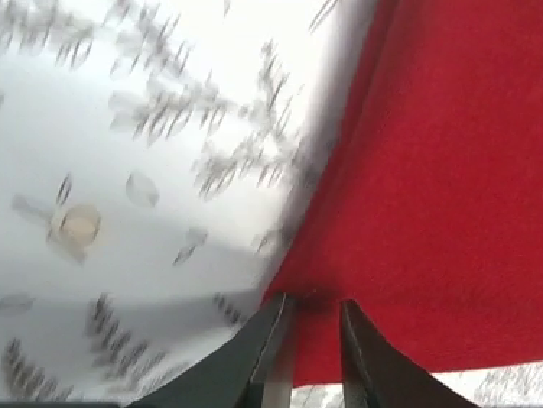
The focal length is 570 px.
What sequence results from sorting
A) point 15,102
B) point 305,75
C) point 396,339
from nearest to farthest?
point 15,102, point 305,75, point 396,339

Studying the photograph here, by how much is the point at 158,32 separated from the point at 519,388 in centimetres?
22.6

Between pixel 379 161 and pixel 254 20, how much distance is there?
0.146 feet

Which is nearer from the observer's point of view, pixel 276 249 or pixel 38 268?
pixel 38 268

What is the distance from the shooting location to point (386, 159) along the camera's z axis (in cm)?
13.8

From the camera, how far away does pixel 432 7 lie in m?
0.124

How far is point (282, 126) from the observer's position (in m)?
0.130

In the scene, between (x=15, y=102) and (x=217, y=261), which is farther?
(x=217, y=261)

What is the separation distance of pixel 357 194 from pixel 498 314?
0.096m

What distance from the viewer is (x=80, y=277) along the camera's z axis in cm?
12.3

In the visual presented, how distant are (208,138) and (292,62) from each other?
0.079 feet

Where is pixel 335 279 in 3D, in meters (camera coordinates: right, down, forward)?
(0.017, 0.020, 0.151)

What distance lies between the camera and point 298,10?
0.119 meters

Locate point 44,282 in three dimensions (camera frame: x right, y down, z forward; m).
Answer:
(-0.047, 0.016, 0.120)

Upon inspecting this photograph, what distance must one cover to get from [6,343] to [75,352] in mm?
15

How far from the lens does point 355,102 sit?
0.133 m

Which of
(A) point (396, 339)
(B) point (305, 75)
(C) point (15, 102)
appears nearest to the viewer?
(C) point (15, 102)

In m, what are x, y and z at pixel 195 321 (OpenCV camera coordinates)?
(-0.019, 0.030, 0.143)

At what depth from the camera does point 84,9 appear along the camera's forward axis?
102mm

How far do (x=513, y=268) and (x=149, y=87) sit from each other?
14.0 cm

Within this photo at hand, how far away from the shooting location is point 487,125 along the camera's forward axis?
152mm

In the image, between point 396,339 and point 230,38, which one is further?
point 396,339

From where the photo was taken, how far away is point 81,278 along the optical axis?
0.123 m
